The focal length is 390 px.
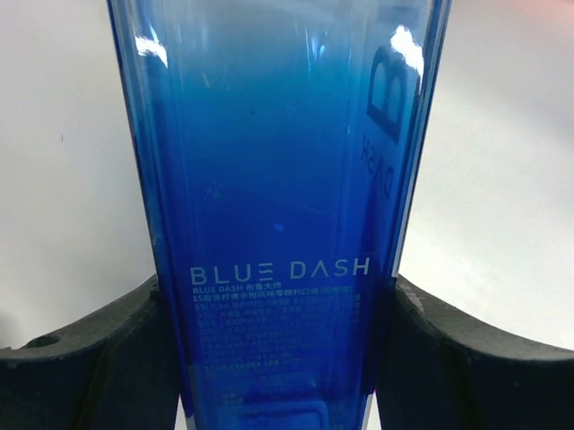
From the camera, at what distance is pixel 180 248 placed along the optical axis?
101mm

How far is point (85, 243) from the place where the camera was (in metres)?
0.248

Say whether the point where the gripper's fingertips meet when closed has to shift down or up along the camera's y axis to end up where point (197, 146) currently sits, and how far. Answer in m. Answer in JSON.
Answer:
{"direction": "up", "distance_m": 0.035}

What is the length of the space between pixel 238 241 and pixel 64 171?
203mm

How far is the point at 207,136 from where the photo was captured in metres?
0.091

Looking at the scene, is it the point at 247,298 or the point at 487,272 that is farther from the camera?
the point at 487,272

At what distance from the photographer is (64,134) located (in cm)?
25.3

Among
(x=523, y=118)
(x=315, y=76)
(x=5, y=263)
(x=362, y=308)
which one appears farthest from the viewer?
(x=523, y=118)

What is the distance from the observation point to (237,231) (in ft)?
0.331

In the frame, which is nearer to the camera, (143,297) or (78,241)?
(143,297)

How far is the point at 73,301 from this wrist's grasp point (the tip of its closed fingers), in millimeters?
168

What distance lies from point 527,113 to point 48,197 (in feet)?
1.078

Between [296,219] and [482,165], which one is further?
[482,165]

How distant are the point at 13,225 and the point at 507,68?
13.78 inches

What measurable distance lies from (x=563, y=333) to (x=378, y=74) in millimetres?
259

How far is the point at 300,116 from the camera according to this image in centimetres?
9.1

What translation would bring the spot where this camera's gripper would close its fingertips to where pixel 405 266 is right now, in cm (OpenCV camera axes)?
(8.1, 1.5, 10.6)

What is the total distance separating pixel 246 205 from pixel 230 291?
2.6 centimetres

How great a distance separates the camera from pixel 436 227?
259mm

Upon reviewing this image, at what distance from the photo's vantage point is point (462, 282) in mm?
256

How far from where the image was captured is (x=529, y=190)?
0.264m

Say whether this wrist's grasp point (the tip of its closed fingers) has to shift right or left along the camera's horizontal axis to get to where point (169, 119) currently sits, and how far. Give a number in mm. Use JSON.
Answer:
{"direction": "left", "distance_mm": 24}

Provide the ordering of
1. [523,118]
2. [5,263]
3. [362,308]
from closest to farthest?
[362,308] → [5,263] → [523,118]

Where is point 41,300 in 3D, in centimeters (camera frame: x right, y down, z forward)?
(-15.6, 5.5, 24.4)

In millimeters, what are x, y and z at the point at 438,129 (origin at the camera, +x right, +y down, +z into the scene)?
(103, -58, 264)

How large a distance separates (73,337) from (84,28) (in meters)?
0.255

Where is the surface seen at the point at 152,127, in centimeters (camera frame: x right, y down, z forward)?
(-3.1, -2.0, 8.9)
